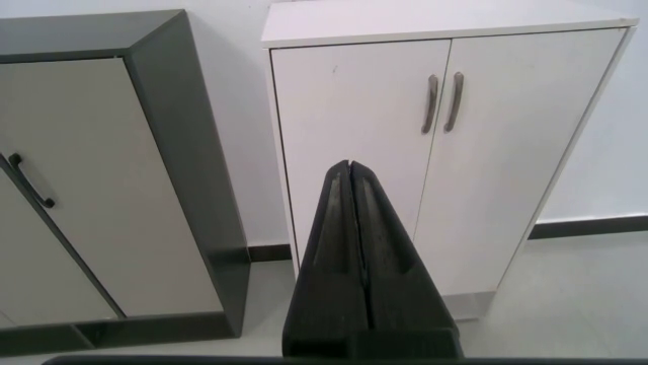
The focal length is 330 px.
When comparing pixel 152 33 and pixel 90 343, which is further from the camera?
pixel 90 343

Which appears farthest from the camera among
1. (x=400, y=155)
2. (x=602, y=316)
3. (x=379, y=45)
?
(x=602, y=316)

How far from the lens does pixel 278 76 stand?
0.515 metres

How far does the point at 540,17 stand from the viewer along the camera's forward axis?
0.523 m

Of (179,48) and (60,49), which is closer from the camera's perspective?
(60,49)

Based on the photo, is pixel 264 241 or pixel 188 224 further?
pixel 264 241

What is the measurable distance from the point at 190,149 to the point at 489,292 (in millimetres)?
866

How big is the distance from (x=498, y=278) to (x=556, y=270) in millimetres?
421

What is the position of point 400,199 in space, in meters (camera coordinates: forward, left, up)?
(0.694, -0.164, -0.023)

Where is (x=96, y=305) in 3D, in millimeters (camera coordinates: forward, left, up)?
(883, 582, -306)

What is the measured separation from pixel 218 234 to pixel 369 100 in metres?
0.536

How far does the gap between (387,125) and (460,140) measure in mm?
142

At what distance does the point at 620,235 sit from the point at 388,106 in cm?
123.8

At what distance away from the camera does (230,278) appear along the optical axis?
960 mm

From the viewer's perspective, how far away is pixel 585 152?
1074 mm

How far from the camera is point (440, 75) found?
530 mm

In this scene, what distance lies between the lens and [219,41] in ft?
2.558

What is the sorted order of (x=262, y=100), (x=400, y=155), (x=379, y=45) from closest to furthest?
(x=379, y=45) < (x=400, y=155) < (x=262, y=100)

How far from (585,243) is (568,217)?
109 millimetres

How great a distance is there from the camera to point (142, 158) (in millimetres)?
597

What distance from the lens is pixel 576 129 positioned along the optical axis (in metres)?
0.595

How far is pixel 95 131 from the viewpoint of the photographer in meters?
0.562

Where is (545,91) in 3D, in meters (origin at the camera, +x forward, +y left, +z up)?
(0.553, -0.371, 0.159)
